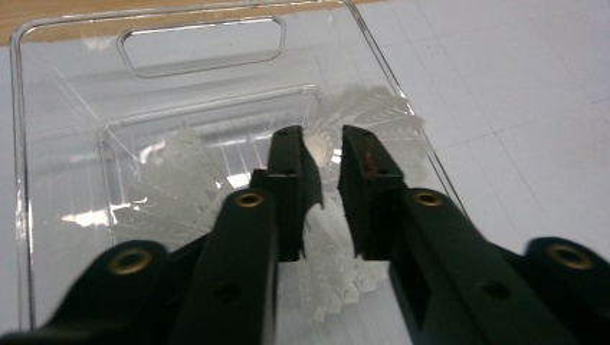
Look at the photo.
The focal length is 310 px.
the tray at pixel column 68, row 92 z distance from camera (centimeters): 20
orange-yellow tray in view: 0
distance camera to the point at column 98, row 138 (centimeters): 19
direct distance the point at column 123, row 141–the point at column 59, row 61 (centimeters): 8
